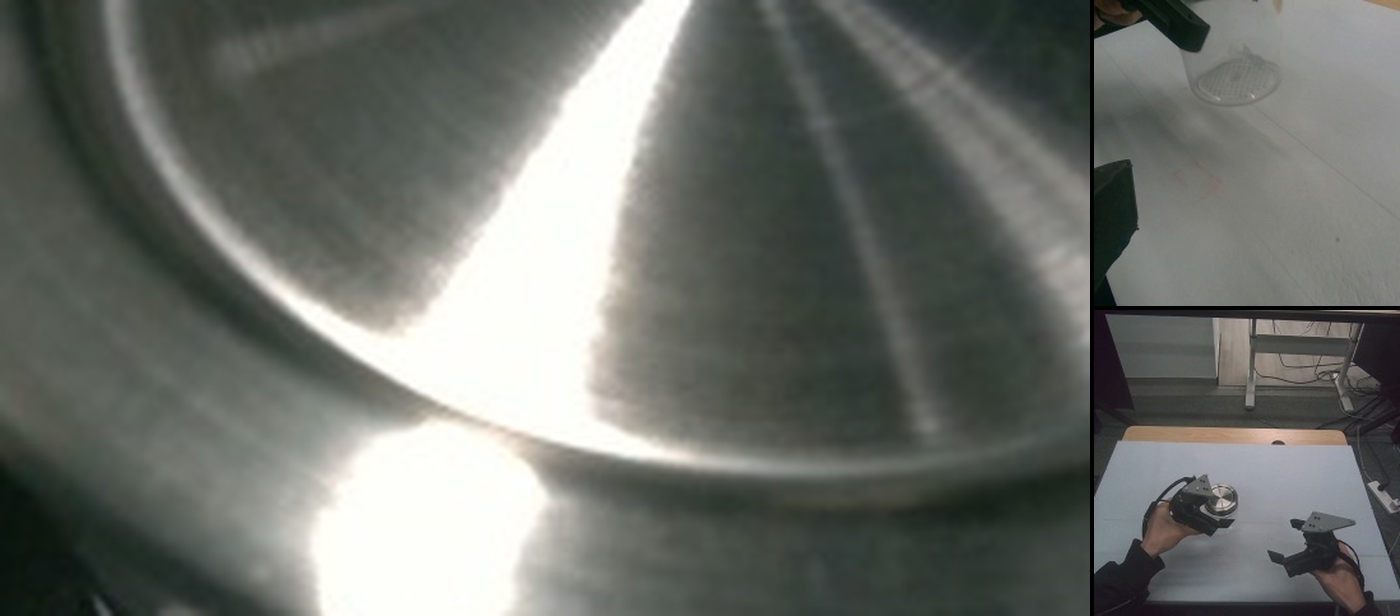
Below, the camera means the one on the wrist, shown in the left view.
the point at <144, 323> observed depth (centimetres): 7
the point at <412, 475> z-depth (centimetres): 6
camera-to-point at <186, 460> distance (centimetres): 6
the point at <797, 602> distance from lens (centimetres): 6
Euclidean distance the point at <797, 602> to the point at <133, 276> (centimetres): 4
